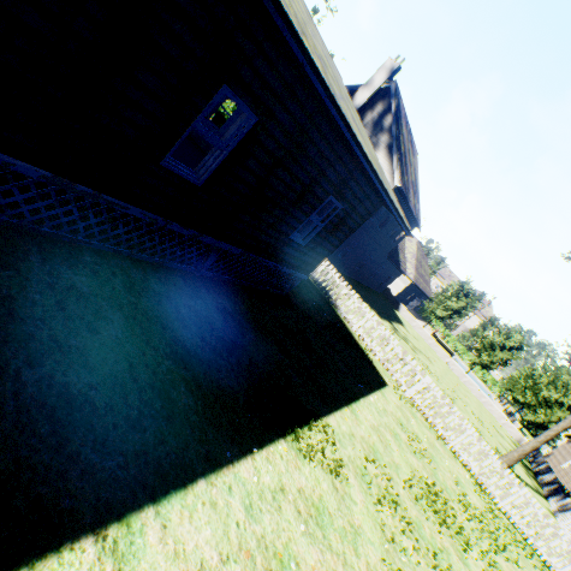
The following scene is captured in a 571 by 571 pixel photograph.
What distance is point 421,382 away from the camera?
16.6 meters

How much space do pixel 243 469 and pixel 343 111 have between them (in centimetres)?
555

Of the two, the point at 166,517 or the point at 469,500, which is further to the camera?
the point at 469,500

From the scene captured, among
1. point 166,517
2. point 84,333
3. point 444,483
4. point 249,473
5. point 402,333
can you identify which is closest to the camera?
point 166,517

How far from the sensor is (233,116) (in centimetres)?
5965

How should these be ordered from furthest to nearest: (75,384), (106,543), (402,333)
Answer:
(402,333) > (75,384) > (106,543)

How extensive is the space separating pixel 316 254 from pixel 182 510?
9.31 m

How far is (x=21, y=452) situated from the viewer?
339 centimetres

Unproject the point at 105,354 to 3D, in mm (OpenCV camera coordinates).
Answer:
(-2444, 930, 5070)

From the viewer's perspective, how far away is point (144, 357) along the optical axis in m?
5.64

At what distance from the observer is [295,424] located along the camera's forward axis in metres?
7.55

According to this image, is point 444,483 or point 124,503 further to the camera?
point 444,483

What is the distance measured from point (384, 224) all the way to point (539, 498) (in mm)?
19793

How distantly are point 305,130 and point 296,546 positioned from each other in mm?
7065

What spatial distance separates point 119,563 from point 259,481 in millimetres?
2535

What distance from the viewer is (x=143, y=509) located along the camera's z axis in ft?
12.9

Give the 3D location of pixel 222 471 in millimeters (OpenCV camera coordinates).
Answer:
(-860, 2549, 5211)

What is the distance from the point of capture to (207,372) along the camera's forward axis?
21.8 ft

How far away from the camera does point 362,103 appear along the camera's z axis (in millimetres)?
25757

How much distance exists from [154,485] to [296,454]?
10.7 ft

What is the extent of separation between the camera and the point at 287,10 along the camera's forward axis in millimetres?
4269

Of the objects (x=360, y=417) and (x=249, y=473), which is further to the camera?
(x=360, y=417)

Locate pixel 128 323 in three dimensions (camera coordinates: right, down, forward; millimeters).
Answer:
(-2474, 606, 5898)
